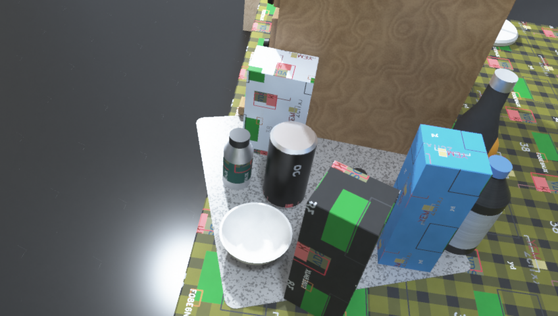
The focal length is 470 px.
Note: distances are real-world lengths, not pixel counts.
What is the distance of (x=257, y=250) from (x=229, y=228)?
0.05 meters

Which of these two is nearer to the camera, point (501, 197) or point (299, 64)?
point (501, 197)

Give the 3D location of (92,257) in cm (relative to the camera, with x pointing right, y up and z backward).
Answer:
(-51.3, -27.3, -129.8)

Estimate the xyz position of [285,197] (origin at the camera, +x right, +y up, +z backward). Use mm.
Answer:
(10, -58, -688)

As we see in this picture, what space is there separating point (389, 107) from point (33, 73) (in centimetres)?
156.3

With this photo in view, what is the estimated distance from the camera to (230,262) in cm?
63.4

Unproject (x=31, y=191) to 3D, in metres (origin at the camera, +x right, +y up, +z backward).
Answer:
(-0.751, -0.101, -1.429)

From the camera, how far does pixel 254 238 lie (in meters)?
0.66

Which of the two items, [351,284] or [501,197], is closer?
[351,284]

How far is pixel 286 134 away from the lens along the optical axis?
0.64 meters

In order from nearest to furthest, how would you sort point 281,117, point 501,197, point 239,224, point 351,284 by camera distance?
point 351,284
point 501,197
point 239,224
point 281,117

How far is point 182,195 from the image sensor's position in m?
1.48

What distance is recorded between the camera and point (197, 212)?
1.44 m

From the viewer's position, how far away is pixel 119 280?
4.131 ft

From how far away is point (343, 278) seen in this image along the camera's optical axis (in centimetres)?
51.4

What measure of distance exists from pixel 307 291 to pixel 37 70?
167.3 centimetres

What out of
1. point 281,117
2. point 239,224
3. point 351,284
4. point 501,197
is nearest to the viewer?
point 351,284

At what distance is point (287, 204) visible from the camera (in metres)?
0.70

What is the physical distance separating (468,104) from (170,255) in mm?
875

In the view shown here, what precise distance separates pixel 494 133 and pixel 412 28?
18.4 cm

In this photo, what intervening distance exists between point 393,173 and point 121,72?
4.640 ft

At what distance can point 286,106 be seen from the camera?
0.70 meters

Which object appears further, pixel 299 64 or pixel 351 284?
pixel 299 64
